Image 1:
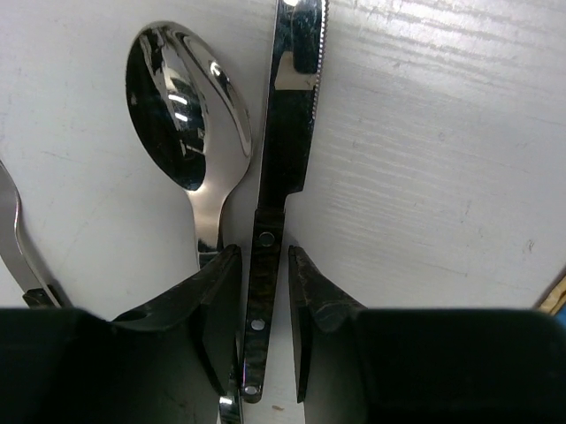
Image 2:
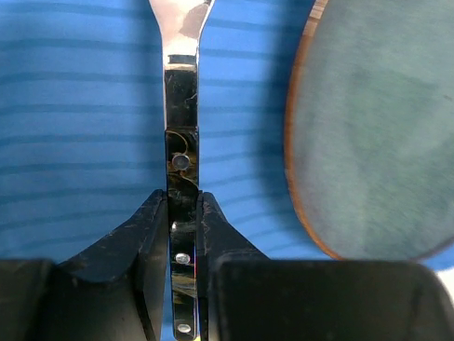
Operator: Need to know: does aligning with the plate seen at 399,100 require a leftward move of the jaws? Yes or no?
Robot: No
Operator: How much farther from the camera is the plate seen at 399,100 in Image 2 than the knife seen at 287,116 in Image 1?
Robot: 7.3 centimeters
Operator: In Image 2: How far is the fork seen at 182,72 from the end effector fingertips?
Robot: 5.4 centimeters
